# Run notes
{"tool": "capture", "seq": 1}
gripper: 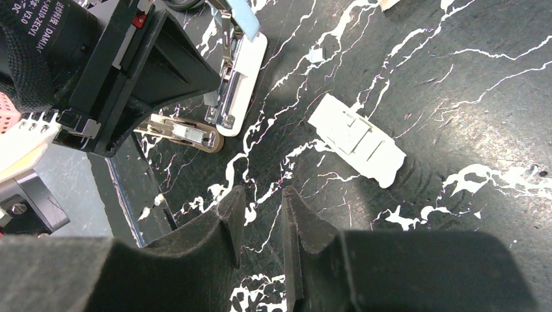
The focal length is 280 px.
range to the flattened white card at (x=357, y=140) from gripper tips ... 98mm.
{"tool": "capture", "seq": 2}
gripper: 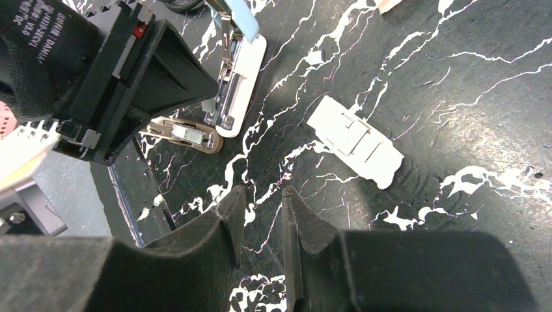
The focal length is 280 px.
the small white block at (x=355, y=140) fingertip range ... 99mm.
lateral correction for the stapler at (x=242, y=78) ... Left.
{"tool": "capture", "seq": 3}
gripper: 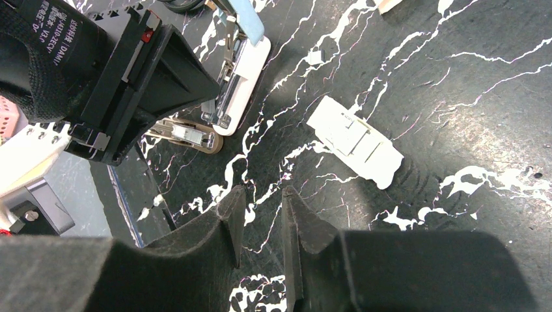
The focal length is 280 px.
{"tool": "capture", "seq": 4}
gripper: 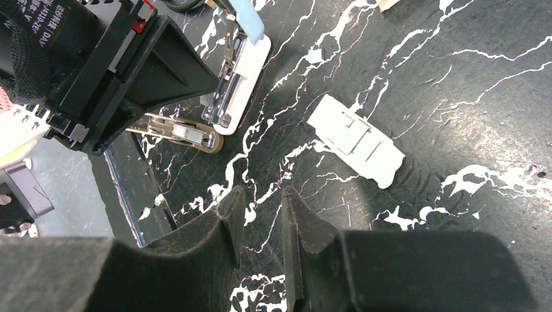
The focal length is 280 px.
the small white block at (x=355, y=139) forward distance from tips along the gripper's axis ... 65mm.
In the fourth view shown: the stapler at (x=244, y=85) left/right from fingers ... 21mm left.
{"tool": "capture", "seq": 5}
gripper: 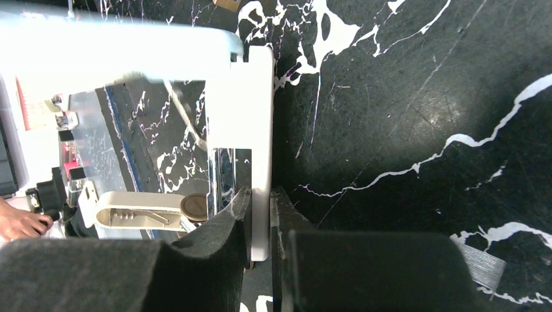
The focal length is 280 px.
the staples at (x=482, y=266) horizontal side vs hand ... Right.
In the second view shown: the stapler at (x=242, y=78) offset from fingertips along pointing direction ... 152mm.
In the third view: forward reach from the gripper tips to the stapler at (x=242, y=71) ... 150mm.
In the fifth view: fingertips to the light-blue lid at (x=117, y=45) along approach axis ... 20mm.
